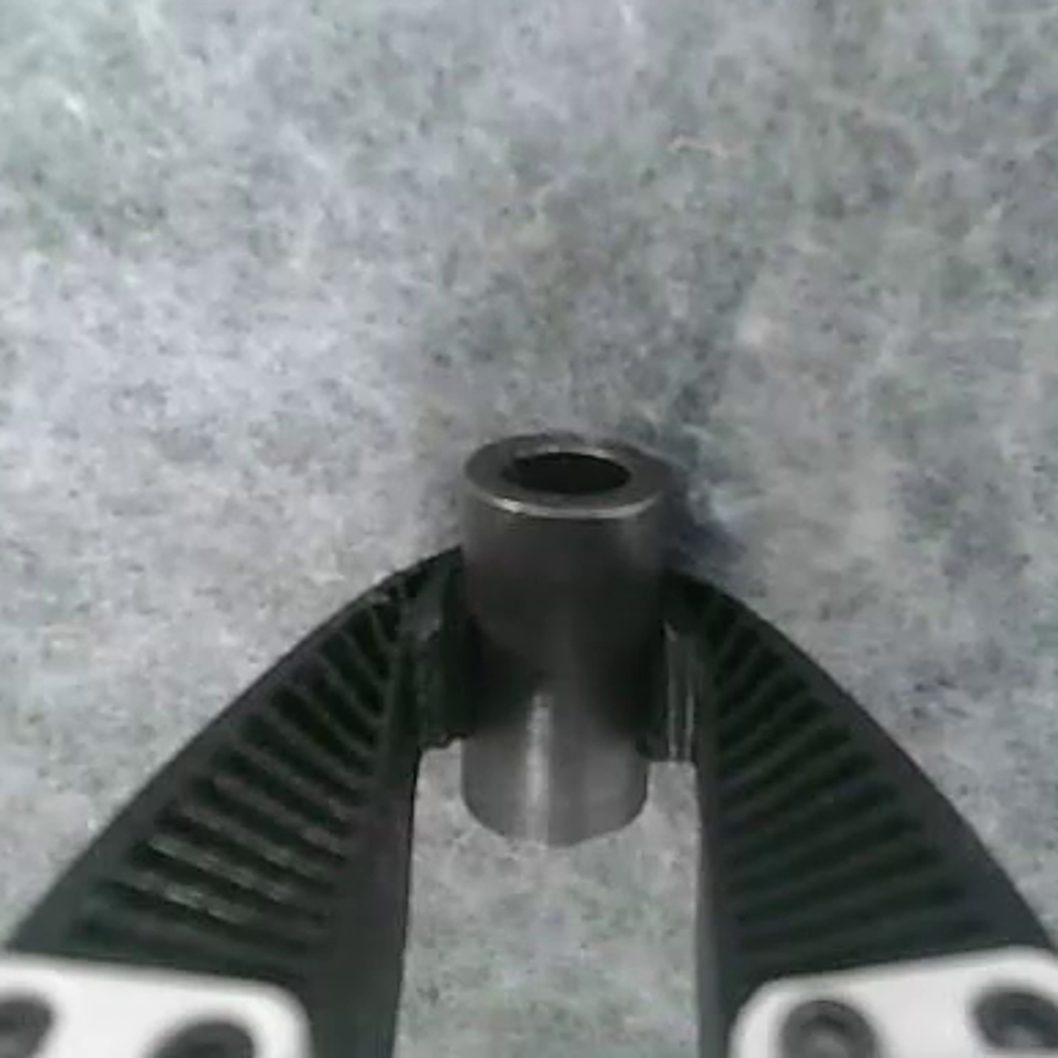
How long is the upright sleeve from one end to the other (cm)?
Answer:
3.8
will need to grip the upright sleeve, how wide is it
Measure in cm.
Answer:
1.7
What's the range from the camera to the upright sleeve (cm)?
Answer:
11.1
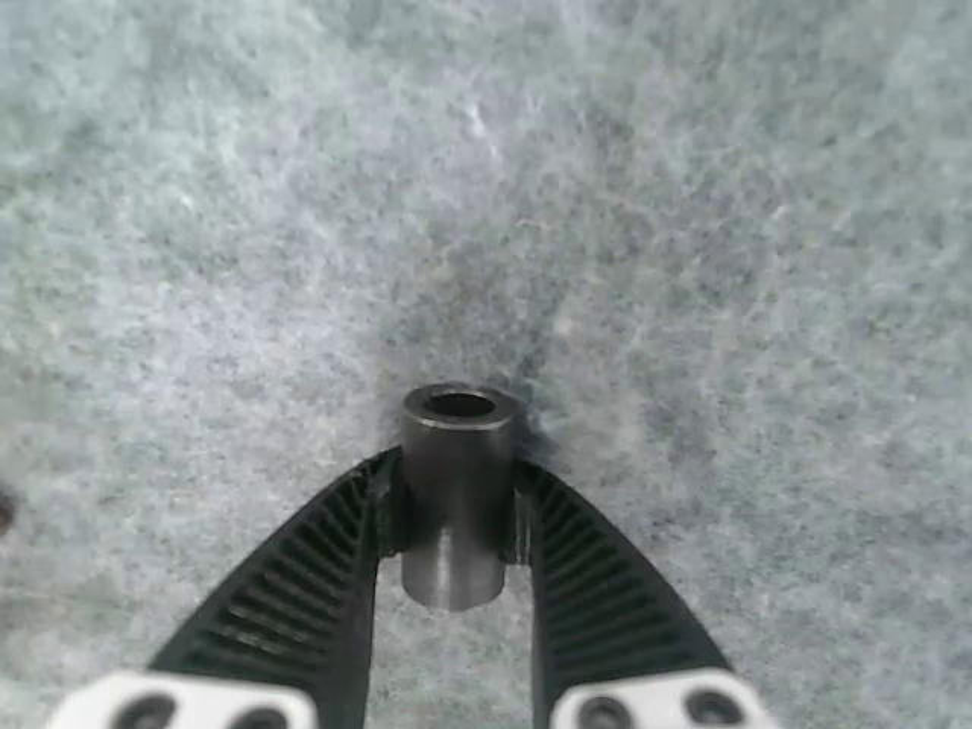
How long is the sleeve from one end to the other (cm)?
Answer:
3.8
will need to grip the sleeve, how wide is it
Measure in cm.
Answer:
1.8
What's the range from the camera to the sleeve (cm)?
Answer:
11.1
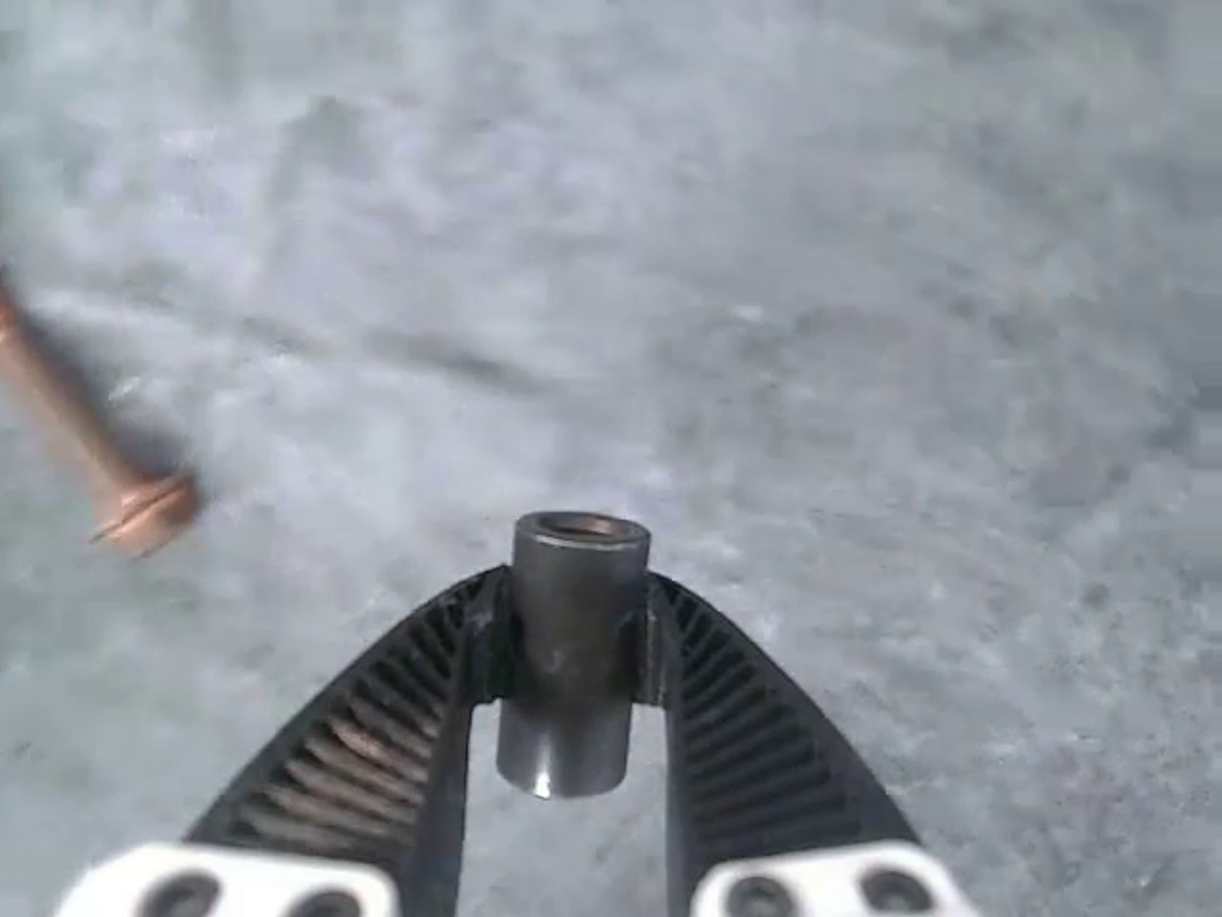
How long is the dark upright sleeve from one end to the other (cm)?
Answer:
4.0
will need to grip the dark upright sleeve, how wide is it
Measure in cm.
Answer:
1.9
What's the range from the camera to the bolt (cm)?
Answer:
17.4
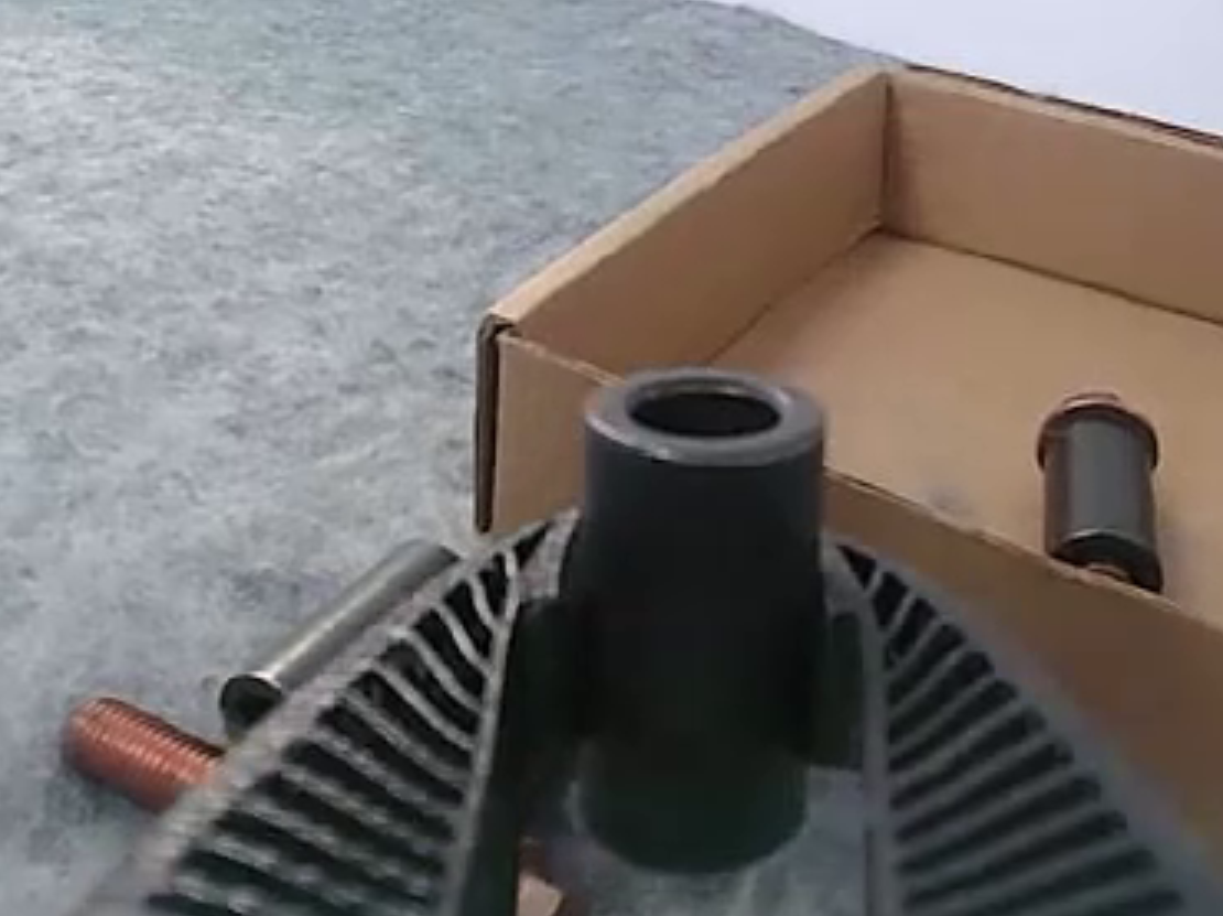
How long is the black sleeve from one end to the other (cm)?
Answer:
4.0
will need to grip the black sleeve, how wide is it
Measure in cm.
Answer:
2.0
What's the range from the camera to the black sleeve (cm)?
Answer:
11.3
